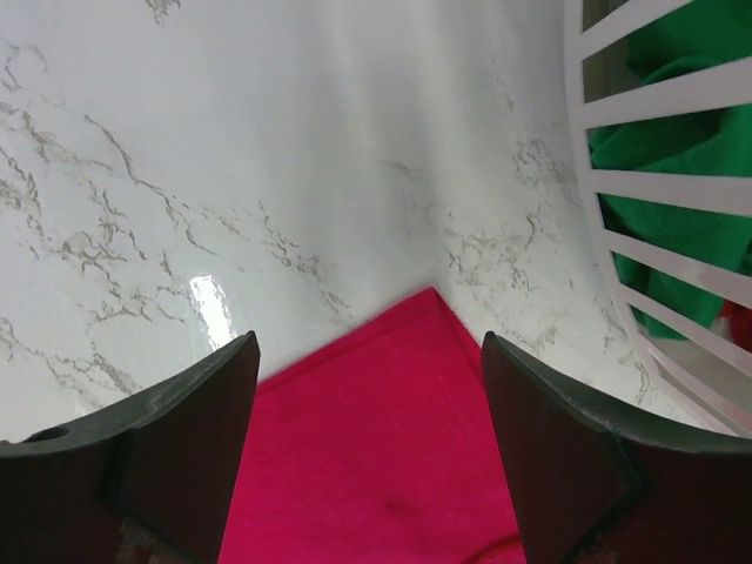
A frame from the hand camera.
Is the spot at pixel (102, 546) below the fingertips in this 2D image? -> Yes.
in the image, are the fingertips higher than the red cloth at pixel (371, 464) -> Yes.
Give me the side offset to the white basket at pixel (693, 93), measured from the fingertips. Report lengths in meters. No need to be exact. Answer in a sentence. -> For the fingers to line up with the white basket at pixel (693, 93), the hand should shift 0.08 m to the right.
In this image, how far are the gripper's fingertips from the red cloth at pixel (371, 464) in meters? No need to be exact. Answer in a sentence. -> The gap from the gripper tips to the red cloth at pixel (371, 464) is around 0.09 m.
